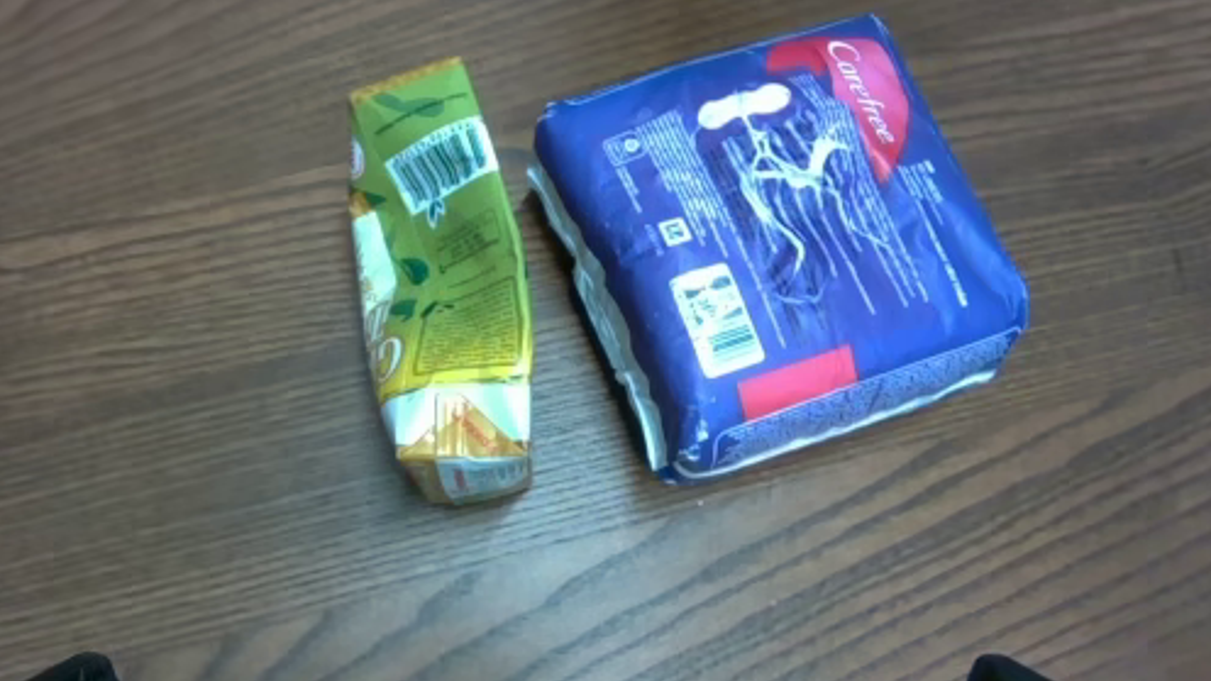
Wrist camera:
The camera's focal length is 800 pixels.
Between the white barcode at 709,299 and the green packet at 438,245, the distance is 0.083 metres.
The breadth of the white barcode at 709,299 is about 0.019 metres.
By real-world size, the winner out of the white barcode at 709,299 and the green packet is the green packet.
